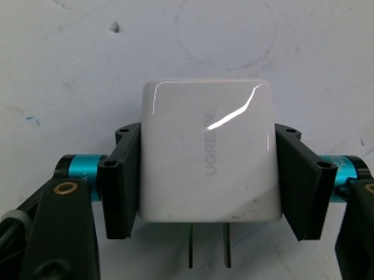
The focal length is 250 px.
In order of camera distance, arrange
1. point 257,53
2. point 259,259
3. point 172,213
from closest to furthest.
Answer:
point 172,213
point 259,259
point 257,53

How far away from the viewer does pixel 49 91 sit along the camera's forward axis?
117 millimetres

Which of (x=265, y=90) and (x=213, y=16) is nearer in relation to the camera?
(x=265, y=90)

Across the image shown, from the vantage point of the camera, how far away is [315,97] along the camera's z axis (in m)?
0.118

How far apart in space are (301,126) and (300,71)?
2.7cm

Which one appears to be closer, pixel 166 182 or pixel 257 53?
pixel 166 182

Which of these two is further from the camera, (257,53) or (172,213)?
(257,53)

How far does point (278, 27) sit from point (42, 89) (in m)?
0.119

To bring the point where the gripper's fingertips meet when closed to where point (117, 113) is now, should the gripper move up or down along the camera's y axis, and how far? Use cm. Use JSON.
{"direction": "up", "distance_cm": 1.9}

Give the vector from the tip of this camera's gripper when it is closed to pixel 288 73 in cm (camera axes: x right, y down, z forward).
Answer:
(4.0, -3.9, 0.7)

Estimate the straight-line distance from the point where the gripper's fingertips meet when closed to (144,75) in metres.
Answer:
0.048

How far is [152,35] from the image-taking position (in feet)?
0.410

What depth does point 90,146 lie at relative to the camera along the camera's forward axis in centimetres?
11.1

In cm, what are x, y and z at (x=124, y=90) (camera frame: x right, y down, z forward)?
(-2.9, -2.3, 11.8)

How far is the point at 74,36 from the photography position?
125 millimetres

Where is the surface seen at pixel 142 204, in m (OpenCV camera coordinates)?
(-0.013, 0.019, 0.073)

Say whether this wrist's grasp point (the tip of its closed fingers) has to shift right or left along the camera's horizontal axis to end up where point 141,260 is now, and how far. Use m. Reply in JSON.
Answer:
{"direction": "left", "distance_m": 0.025}

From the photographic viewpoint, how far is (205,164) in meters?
0.073

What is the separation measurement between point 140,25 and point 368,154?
0.399 ft

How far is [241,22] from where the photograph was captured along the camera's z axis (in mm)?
127

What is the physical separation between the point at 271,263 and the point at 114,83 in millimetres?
103

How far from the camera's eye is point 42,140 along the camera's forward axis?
0.112 meters

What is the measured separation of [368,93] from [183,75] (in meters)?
0.086

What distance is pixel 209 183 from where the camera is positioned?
7.2cm

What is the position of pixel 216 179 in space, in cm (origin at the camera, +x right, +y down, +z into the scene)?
(0.8, 1.1, 7.2)

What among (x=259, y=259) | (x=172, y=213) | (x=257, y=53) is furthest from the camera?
(x=257, y=53)

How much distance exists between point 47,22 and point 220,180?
0.120 m
